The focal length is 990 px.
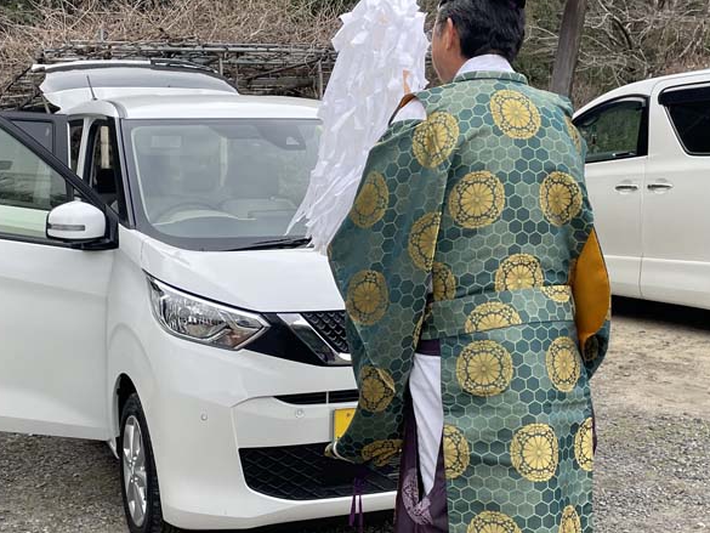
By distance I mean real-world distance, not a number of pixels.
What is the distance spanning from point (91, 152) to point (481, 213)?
2656mm

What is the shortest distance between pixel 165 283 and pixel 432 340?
1288 millimetres

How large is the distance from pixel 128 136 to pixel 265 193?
0.62 meters

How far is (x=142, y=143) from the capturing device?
3982 millimetres

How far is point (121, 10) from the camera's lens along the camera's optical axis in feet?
45.8

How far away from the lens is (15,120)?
12.7 feet

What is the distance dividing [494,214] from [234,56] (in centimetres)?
948

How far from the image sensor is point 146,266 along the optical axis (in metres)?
3.34

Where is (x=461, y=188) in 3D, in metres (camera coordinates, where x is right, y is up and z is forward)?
(0.22, 0.16, 2.13)

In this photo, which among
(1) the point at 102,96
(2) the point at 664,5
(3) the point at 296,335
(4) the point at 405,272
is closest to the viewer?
(4) the point at 405,272

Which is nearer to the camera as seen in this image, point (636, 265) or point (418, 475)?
point (418, 475)

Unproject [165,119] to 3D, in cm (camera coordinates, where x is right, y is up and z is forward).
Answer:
(-78, 60, 405)

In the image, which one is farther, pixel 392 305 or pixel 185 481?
pixel 185 481

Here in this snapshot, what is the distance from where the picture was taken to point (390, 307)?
216 cm

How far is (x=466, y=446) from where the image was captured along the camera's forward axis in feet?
6.98

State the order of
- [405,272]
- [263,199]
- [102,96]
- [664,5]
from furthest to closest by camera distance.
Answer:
[664,5], [102,96], [263,199], [405,272]

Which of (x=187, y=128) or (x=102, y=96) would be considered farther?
(x=102, y=96)

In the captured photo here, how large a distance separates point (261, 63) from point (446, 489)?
932cm

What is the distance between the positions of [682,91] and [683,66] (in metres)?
12.8

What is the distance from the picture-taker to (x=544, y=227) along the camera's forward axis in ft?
7.07

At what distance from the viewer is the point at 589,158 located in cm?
758

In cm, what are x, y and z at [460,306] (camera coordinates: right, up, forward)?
(23, -9, 215)

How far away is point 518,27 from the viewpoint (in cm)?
225
